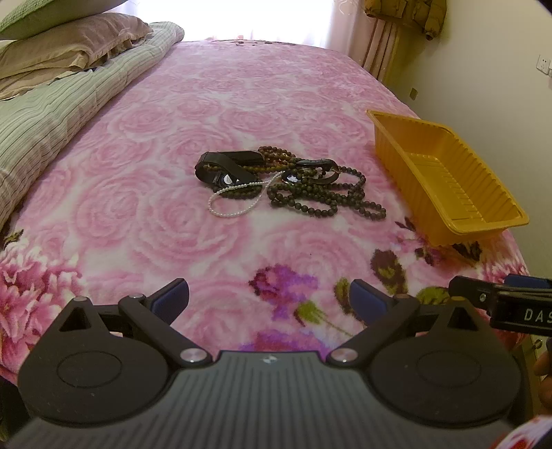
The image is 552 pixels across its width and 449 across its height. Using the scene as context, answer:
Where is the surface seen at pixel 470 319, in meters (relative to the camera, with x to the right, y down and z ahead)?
(0.071, 0.036, 0.065)

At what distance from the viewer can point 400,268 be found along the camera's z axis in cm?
25.7

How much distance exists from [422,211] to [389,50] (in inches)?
79.40

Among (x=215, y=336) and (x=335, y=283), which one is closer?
(x=215, y=336)

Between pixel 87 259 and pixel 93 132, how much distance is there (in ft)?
1.02

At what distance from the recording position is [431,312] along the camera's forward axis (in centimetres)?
7.8

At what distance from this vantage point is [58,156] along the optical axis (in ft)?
1.09

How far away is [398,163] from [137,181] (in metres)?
0.36

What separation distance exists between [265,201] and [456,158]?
38.8 cm

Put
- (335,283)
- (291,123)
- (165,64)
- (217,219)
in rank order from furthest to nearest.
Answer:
(165,64) → (291,123) → (217,219) → (335,283)

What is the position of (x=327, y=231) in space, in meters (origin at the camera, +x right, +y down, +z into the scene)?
(0.065, 0.015, 0.285)

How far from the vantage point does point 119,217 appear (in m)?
0.26

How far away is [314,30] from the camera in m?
1.57

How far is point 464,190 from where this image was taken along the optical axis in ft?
1.22

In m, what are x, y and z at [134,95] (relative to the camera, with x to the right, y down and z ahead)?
(-0.338, -0.306, 0.526)

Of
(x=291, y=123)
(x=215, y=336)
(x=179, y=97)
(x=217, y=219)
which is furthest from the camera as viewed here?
(x=179, y=97)

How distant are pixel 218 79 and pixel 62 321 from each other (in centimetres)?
72.3

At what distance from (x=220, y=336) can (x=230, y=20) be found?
2051 mm

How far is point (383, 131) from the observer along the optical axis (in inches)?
13.89

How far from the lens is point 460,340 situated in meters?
0.05

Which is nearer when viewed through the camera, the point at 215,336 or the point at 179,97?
the point at 215,336

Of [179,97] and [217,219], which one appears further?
[179,97]

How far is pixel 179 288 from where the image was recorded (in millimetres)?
126
